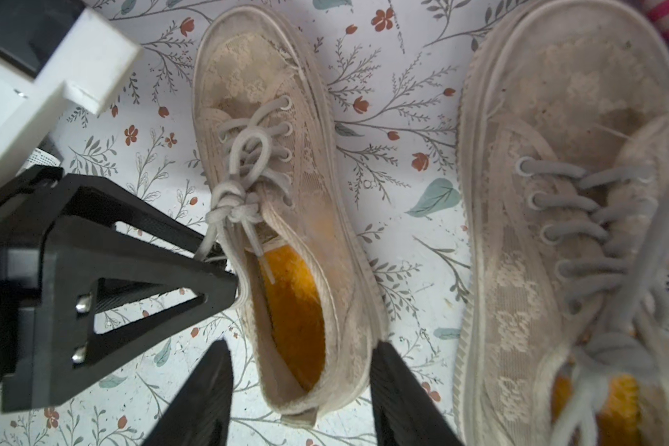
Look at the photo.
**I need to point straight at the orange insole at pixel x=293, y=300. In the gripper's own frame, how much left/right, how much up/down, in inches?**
It's 0.2 inches left and 2.5 inches down in the gripper's frame.

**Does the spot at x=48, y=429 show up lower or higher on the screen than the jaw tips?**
In the image, the spot at x=48, y=429 appears lower than the jaw tips.

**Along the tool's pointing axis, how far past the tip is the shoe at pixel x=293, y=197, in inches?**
3.6 inches ahead.

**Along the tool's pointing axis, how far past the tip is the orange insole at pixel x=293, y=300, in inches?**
3.3 inches ahead.

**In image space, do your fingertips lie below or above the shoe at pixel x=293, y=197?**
In the 2D image, the fingertips are below the shoe at pixel x=293, y=197.

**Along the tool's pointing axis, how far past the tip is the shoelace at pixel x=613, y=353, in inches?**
0.4 inches ahead.

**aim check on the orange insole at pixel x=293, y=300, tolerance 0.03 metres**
no

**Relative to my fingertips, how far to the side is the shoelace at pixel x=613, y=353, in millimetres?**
Approximately 103 millimetres right.

